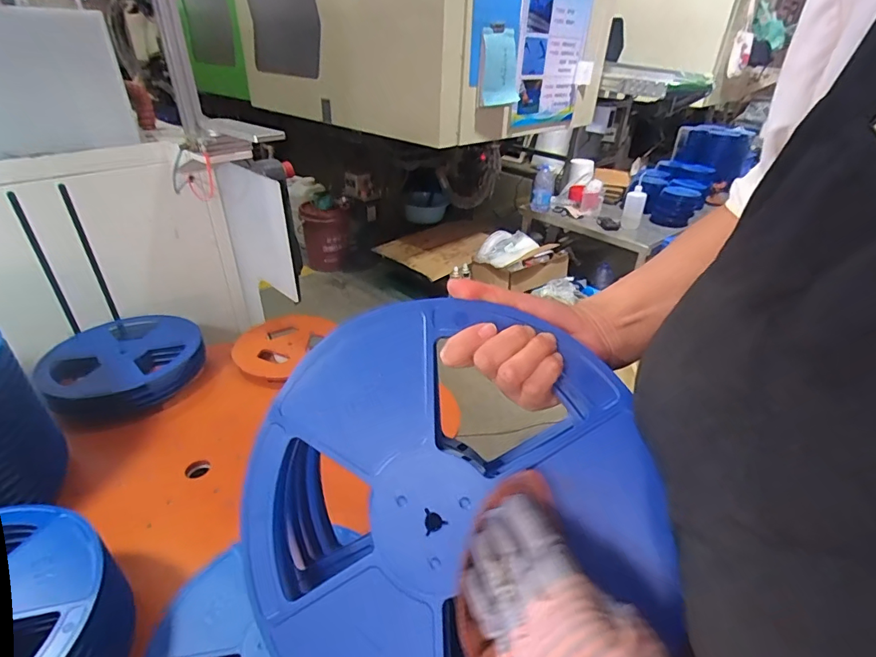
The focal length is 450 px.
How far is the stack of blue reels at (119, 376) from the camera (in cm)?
100.9
